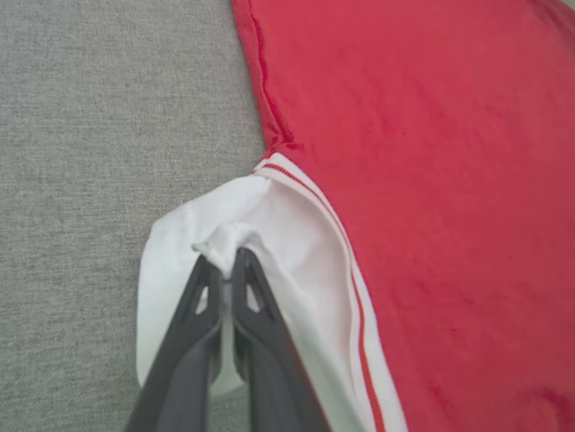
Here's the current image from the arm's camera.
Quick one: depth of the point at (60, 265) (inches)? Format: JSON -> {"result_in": 4.8}
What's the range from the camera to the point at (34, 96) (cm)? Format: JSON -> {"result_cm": 14.4}
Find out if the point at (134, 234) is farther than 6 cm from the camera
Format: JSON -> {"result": true}
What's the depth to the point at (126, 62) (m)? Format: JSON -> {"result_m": 0.170}
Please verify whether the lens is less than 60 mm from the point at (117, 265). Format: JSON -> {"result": false}
